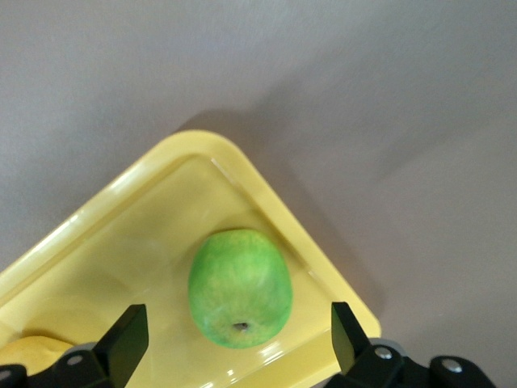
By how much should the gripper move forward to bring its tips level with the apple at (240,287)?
35 millimeters
